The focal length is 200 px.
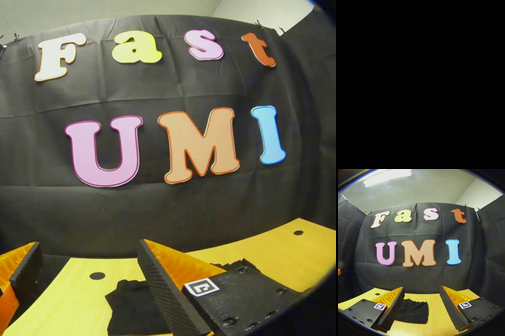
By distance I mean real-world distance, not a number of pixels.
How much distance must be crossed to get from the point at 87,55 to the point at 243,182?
0.97 meters

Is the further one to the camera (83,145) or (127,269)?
(83,145)

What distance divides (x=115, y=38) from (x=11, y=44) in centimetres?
69.3

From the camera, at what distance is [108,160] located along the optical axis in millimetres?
717

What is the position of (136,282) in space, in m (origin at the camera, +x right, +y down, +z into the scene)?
(-0.054, 0.397, 0.496)

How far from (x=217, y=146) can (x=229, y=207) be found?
29.1 cm

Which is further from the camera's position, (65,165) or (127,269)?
(65,165)

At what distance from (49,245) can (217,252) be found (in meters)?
0.70

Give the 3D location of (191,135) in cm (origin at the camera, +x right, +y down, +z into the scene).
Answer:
(10.0, -14.0, 75.7)

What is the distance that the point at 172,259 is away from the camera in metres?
0.12

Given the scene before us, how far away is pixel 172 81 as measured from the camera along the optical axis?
2.513 ft

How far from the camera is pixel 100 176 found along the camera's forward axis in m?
0.70

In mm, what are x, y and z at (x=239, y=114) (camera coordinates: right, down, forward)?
(340, -247, 793)

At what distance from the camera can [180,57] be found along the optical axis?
2.544 ft

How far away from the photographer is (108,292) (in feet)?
1.46

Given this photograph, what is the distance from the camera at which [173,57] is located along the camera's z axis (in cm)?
77.2

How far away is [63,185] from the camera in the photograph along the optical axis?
672 mm

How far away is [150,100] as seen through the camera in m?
0.75

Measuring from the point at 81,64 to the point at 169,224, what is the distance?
2.942 ft

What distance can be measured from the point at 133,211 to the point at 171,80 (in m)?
0.63
